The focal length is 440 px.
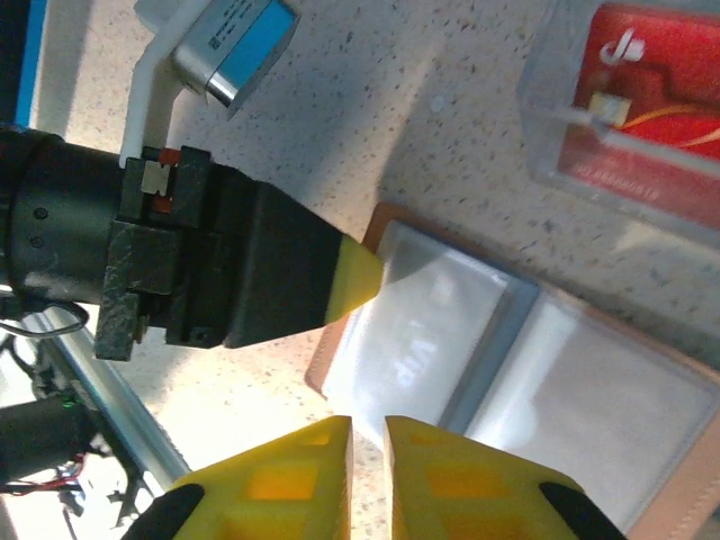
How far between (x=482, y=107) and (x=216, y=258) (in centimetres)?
12.1

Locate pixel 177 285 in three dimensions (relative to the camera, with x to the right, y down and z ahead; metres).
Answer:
(-0.061, 0.003, 0.144)

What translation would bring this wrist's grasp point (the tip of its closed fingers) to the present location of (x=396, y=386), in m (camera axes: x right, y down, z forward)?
(0.014, 0.014, 0.100)

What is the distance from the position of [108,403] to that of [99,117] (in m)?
0.25

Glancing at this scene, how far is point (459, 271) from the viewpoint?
174 millimetres

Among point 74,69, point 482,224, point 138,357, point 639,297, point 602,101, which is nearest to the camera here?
point 602,101

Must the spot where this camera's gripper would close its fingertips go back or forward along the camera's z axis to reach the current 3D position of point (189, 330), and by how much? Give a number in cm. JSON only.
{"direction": "forward", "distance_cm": 6.0}

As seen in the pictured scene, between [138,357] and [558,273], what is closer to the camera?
[558,273]

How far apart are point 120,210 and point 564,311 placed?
0.15 metres

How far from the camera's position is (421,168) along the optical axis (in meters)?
0.20

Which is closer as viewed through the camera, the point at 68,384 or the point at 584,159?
the point at 584,159

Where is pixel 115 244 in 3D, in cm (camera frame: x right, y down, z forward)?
(-6.8, -0.8, 12.1)

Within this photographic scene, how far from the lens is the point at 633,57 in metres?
0.12

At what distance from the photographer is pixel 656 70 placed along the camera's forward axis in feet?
0.37

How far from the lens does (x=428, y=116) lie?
19.5cm

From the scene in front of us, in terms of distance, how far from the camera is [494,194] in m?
0.18

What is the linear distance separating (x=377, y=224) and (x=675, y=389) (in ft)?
0.43

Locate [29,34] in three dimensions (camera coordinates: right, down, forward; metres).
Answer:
(-0.342, -0.248, 0.450)

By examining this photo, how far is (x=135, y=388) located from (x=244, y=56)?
0.30 metres

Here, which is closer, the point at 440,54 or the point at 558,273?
the point at 558,273

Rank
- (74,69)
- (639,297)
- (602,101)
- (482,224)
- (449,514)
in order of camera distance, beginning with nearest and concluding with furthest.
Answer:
(449,514) → (602,101) → (639,297) → (482,224) → (74,69)

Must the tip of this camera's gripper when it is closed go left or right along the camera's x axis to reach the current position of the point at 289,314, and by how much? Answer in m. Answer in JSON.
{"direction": "left", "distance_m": 0.027}

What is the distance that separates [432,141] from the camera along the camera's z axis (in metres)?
0.19

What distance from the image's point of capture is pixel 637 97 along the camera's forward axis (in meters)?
0.12

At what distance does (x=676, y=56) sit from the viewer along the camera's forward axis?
0.11 meters

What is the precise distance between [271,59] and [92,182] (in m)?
0.07

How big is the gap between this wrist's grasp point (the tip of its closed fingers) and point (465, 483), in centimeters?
2.7
